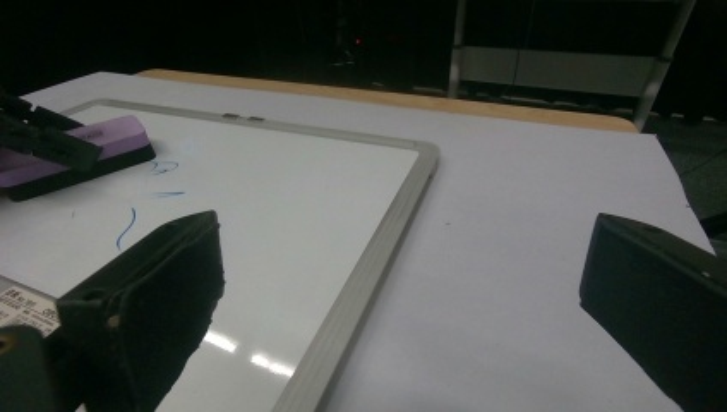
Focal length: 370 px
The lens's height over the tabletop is 16.4 cm.
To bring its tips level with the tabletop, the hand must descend 9.3 cm.
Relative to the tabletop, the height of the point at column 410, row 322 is 0.0 cm.
